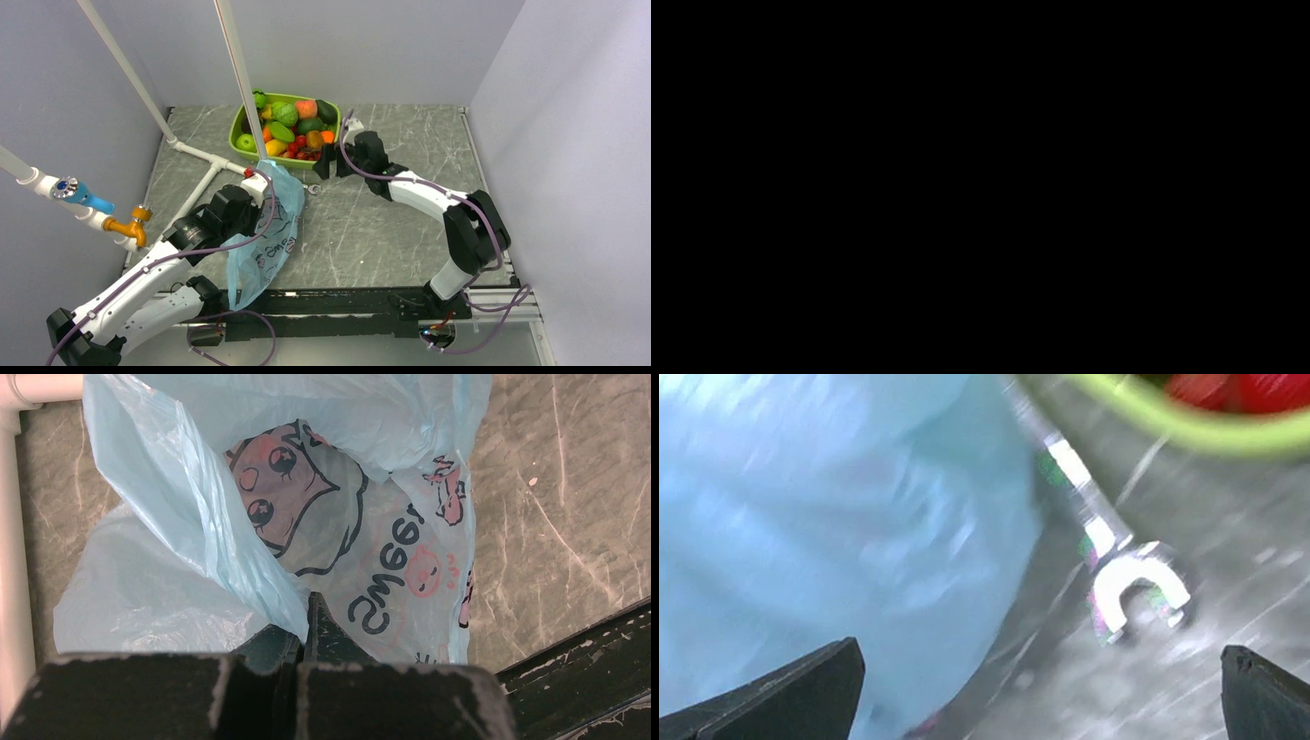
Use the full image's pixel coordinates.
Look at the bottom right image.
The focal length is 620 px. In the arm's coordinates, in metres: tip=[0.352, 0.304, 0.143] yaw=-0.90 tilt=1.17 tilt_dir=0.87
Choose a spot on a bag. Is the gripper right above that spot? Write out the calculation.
Bag: pixel (703, 527)
Spot straight below the gripper: (1173, 694)
Gap right in the image ≈ -0.116 m
Gap up in the image ≈ 0.046 m
Image right, in the arm's axes = (cos(yaw), sin(yaw)) = (cos(-0.90), sin(-0.90)) = (0.622, -0.783)
Image up, in the arm's axes = (-sin(yaw), cos(yaw)) = (0.783, 0.622)
Move = gap right · image right + gap up · image up = -0.116 · (0.622, -0.783) + 0.046 · (0.783, 0.622) = (-0.036, 0.119) m
Goal = tip + move = (0.352, 0.304) + (-0.036, 0.119) = (0.316, 0.423) m
Length of the move = √((-0.036)² + 0.119²) = 0.124 m
Lined up (within 0.02 m)? 0.124 ≥ 0.02, so no
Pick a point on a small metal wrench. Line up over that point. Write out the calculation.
Small metal wrench: pixel (1131, 585)
Spot straight below the gripper: (1173, 694)
Gap right in the image ≈ -0.017 m
Gap up in the image ≈ 0.048 m
Image right, in the arm's axes = (cos(yaw), sin(yaw)) = (cos(-0.90), sin(-0.90)) = (0.622, -0.783)
Image up, in the arm's axes = (-sin(yaw), cos(yaw)) = (0.783, 0.622)
Move = gap right · image right + gap up · image up = -0.017 · (0.622, -0.783) + 0.048 · (0.783, 0.622) = (0.027, 0.043) m
Goal = tip + move = (0.352, 0.304) + (0.027, 0.043) = (0.379, 0.347) m
Length of the move = √(0.027² + 0.043²) = 0.051 m
Lined up to begin with (within 0.02 m)? 0.051 ≥ 0.02, so no
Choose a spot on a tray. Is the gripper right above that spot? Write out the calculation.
Tray: pixel (1243, 429)
Spot straight below the gripper: (1173, 694)
Gap right in the image ≈ 0.046 m
Gap up in the image ≈ 0.073 m
Image right, in the arm's axes = (cos(yaw), sin(yaw)) = (cos(-0.90), sin(-0.90)) = (0.622, -0.783)
Image up, in the arm's axes = (-sin(yaw), cos(yaw)) = (0.783, 0.622)
Move = gap right · image right + gap up · image up = 0.046 · (0.622, -0.783) + 0.073 · (0.783, 0.622) = (0.086, 0.009) m
Goal = tip + move = (0.352, 0.304) + (0.086, 0.009) = (0.438, 0.313) m
Length of the move = √(0.086² + 0.009²) = 0.086 m
Lined up (within 0.02 m)? 0.086 ≥ 0.02, so no
